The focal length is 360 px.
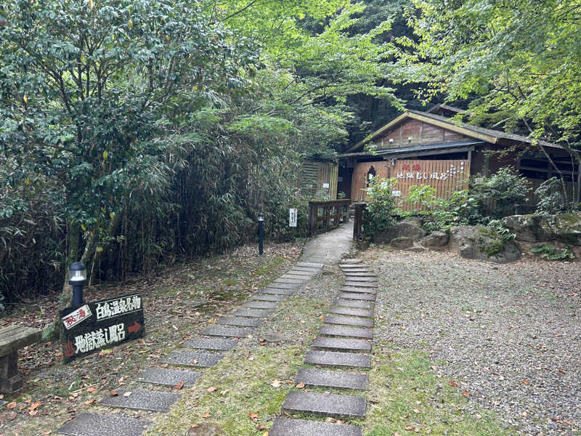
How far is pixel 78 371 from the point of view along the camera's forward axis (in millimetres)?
3346

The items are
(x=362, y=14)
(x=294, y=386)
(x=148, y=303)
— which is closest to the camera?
(x=294, y=386)

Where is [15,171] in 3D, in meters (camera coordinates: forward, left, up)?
(3.52, 2.66, 0.45)

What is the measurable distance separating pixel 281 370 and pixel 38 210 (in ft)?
14.7

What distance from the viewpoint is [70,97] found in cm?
410

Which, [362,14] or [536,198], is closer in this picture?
[536,198]

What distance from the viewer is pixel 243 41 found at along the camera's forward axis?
457 cm

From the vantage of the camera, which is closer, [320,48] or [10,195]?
[10,195]

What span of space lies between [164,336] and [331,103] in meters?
15.3

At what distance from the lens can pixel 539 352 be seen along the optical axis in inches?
140

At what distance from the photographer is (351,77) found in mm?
8398

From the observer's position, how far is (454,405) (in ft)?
8.71

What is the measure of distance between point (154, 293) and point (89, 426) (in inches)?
135

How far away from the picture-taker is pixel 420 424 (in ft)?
8.02

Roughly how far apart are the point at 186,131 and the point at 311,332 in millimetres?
4303

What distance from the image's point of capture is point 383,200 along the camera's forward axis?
955 centimetres

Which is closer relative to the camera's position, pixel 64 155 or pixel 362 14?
pixel 64 155

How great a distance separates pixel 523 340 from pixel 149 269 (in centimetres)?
579

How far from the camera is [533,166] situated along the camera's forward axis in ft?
42.3

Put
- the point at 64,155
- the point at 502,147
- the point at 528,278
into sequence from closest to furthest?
the point at 64,155 → the point at 528,278 → the point at 502,147

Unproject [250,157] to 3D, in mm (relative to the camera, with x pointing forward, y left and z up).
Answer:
(7805, 848, 1299)

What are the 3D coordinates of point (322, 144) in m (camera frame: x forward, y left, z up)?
(13.50, -1.17, 2.73)

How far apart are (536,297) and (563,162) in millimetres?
10428
